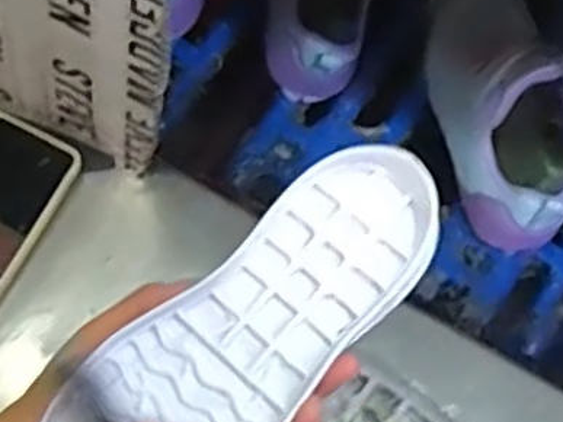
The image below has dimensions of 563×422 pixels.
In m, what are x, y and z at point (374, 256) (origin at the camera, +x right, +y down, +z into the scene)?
(0.041, 0.020, 0.405)

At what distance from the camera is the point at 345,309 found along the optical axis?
1.305 ft

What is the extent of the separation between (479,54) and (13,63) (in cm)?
30.1

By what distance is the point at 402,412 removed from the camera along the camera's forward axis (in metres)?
0.51

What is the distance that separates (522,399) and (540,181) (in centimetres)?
12.9

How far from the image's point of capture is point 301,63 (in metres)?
0.60

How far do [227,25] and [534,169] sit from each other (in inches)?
9.49

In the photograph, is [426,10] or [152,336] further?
[426,10]

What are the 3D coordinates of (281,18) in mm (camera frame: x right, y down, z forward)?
(0, -131, 621)

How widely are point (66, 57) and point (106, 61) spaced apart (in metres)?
0.03

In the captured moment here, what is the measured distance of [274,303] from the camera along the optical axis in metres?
0.40

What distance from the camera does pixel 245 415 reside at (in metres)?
0.39

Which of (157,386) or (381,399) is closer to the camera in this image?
(157,386)

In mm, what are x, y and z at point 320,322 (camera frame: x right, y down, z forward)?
(17, 48, 395)

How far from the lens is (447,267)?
0.60 meters

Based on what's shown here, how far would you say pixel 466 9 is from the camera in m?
0.62

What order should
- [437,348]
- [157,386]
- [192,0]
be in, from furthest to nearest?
[192,0] → [437,348] → [157,386]

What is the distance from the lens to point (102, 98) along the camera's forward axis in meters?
0.51

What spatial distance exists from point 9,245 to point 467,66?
32.0cm

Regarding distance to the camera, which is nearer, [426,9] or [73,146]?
[73,146]

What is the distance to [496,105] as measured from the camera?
56.9 cm

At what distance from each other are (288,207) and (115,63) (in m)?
0.14

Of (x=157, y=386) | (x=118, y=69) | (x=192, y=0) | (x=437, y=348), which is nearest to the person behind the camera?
(x=157, y=386)
